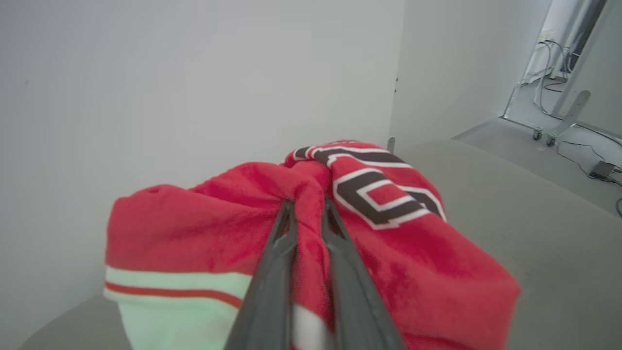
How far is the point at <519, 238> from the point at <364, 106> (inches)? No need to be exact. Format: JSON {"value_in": 17}
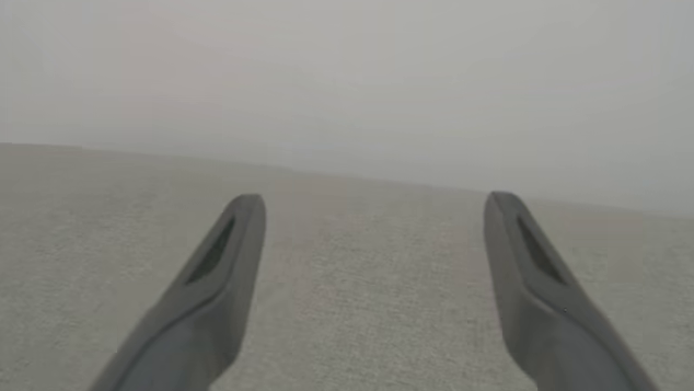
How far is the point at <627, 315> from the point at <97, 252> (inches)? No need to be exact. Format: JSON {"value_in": 14}
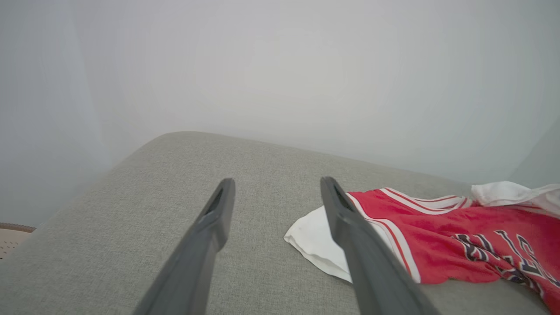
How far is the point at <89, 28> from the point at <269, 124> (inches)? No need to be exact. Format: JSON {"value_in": 22}
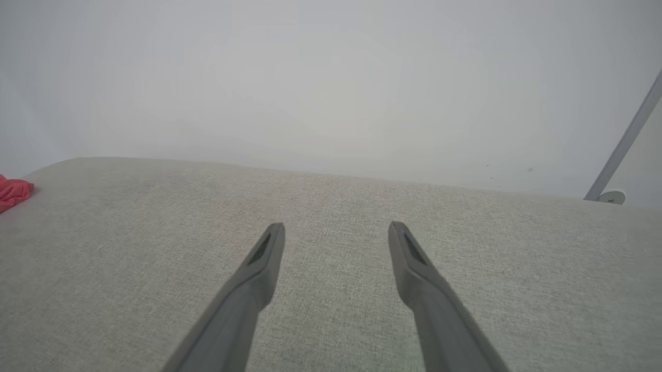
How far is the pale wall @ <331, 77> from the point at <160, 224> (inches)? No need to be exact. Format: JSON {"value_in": 12}
